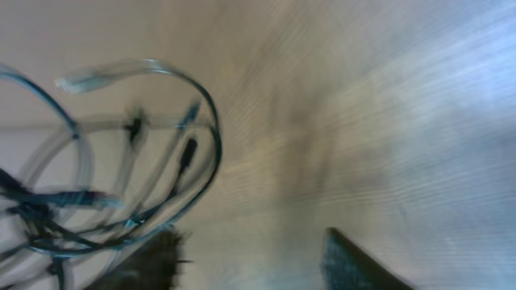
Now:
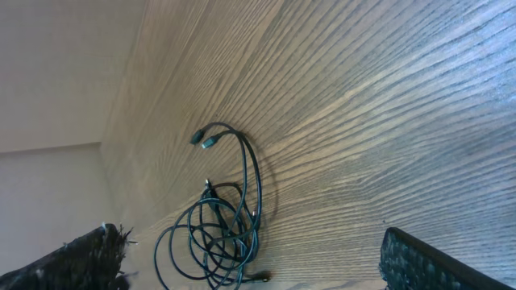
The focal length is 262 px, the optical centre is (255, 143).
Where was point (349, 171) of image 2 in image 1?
[368, 157]
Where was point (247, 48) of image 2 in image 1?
[269, 25]
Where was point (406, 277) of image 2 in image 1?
on the gripper
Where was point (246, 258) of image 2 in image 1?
moved
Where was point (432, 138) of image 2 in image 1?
[463, 127]
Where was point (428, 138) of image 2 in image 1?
[459, 127]
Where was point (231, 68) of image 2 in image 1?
[251, 46]
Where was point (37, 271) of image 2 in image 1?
on the gripper
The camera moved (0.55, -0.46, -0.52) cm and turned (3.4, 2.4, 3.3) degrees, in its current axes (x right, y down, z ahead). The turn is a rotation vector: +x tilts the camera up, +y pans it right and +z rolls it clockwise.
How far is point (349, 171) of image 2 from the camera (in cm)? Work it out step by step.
In image 1: (368, 157)
Lens distortion: small
Without the rotation = (368, 157) rotated by (-3.4, -2.4, -3.3) degrees = (357, 166)
Parallax in x = 357 − 349 = 8 px, too small to triangulate
Depth ≈ 24.1 cm
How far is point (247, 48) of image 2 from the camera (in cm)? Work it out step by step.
In image 1: (269, 25)
Lens distortion: small
Without the rotation = (269, 25) rotated by (-3.4, -2.4, -3.3) degrees = (252, 43)
Parallax in x = 252 − 247 = 5 px, too small to triangulate
Depth ≈ 31.3 cm
